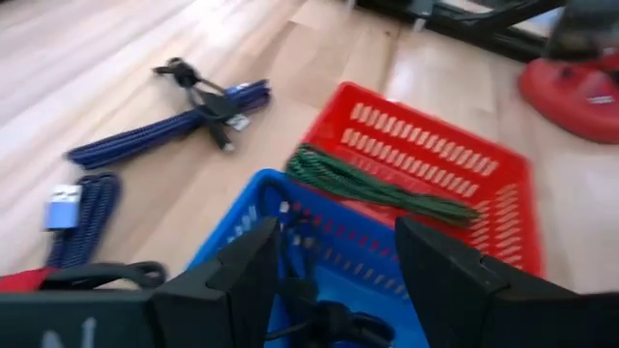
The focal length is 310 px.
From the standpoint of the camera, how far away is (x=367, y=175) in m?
0.19

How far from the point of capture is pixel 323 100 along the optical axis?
319 mm

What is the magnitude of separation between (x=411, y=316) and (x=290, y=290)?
0.09m

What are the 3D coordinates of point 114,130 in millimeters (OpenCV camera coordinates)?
(-156, -37, 245)

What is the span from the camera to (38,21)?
1.013 feet

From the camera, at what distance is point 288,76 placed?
333 mm

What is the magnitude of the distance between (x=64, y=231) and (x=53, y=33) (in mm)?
239

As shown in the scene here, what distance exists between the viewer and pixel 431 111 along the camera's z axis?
344mm

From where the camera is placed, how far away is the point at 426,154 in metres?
0.25

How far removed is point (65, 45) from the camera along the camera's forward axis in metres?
0.29

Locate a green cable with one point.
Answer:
[381,188]

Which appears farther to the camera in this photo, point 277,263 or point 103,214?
point 103,214

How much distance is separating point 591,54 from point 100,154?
34.4 cm

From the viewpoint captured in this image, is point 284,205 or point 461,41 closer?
point 284,205

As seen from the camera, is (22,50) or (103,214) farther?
(22,50)

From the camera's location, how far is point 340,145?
10.67 inches

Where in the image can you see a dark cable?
(324, 324)

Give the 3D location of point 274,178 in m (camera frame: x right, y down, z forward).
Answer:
(-0.021, 0.001, 0.174)

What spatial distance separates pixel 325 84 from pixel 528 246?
0.781 ft
